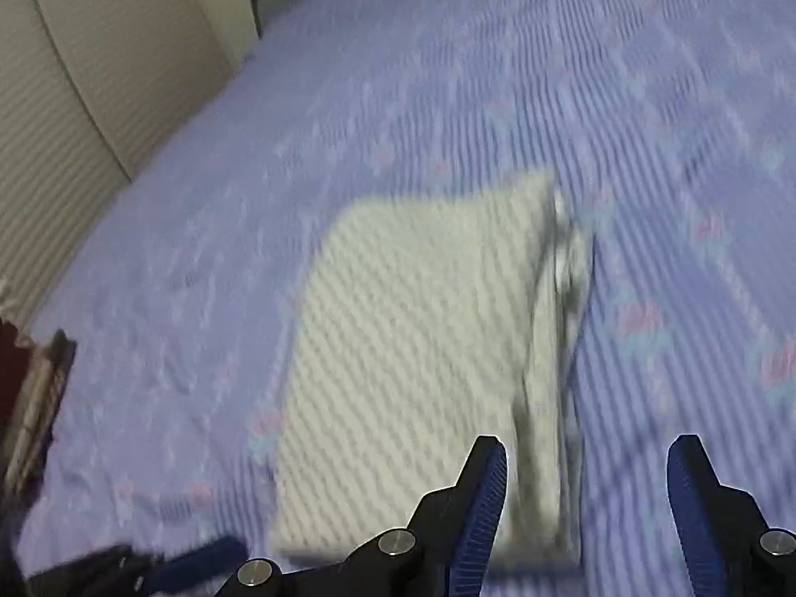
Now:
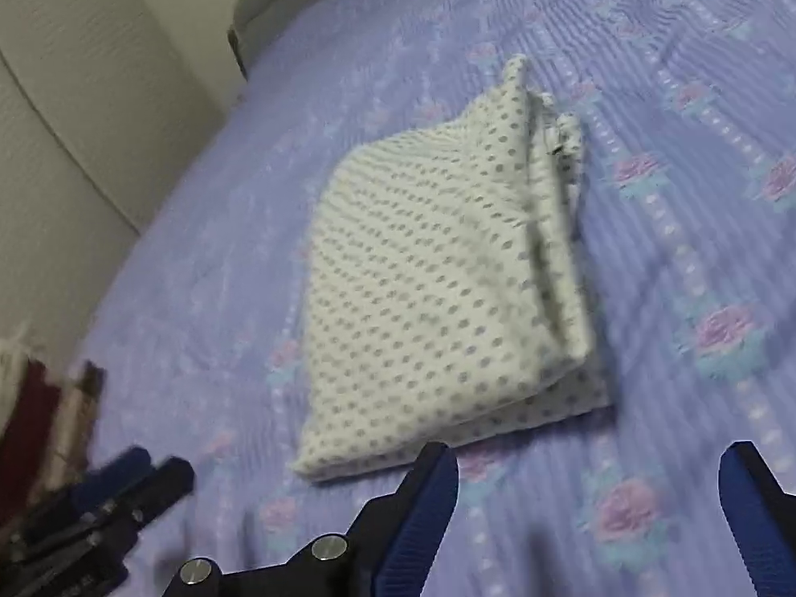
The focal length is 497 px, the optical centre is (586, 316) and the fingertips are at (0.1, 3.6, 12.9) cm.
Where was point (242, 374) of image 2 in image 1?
[222, 425]
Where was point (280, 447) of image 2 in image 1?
[257, 520]
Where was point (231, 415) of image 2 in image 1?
[210, 466]
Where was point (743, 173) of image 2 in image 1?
[744, 345]
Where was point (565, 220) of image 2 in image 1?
[557, 376]
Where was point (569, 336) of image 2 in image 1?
[545, 504]
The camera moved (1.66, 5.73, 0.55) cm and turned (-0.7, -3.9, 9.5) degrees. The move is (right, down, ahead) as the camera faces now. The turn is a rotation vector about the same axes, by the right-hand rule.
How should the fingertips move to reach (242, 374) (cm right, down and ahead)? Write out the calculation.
Same point in image 1: (222, 425)
Lens distortion: too large to triangulate
Estimated depth ~ 22.8 cm
Right of the camera ~ -19.3 cm
Down from the camera ~ 3.3 cm
Offset = (right, down, depth) - fingertips = (-19.3, 3.3, 22.8) - (0.1, 3.6, 12.9) = (-19.4, -0.3, 9.9) cm
If I closed now, would that point be between the fingertips? no
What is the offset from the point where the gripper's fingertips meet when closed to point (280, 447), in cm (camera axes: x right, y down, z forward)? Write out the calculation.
Same point in image 1: (257, 520)
Lens distortion: too large to triangulate
Estimated depth ~ 19.4 cm
Right of the camera ~ -14.3 cm
Down from the camera ~ 6.2 cm
Offset = (right, down, depth) - fingertips = (-14.3, 6.2, 19.4) - (0.1, 3.6, 12.9) = (-14.4, 2.6, 6.5) cm
If I closed now, would that point be between the fingertips? no
